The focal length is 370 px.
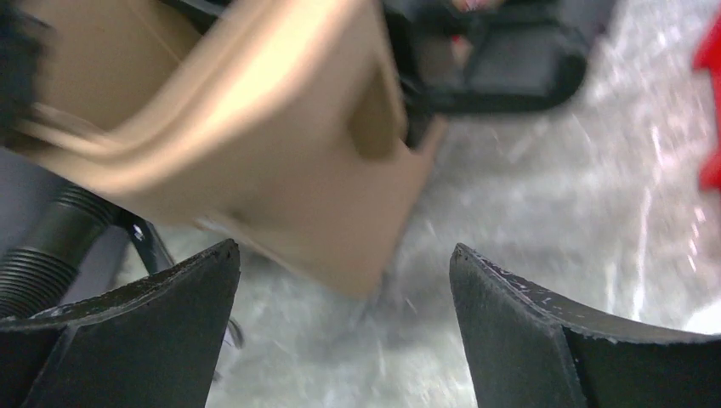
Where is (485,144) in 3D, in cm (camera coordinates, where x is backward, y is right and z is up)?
(-25.7, 8.8, 4.3)

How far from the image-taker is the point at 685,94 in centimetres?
23.1

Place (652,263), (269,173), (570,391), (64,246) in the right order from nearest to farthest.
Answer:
1. (570,391)
2. (269,173)
3. (652,263)
4. (64,246)

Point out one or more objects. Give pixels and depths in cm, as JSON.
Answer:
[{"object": "tan case", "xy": [281, 153], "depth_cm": 8.2}]

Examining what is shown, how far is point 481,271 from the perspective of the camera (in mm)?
110

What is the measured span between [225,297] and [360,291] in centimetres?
9.3

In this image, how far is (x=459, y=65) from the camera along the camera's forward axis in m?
0.121

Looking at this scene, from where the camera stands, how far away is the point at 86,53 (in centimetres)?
22.5

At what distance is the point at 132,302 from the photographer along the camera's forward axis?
0.083 metres

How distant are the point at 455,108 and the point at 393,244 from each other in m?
0.121

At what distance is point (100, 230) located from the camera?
0.938 feet

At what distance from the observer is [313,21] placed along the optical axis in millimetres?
79

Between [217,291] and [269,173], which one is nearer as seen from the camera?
[269,173]

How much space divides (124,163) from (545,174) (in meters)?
0.230

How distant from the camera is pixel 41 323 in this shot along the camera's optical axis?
0.064m

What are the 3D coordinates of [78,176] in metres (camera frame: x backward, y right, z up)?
(-0.080, -0.062, 0.007)

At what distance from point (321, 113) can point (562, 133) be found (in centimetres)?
21.7

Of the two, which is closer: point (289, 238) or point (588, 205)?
point (289, 238)
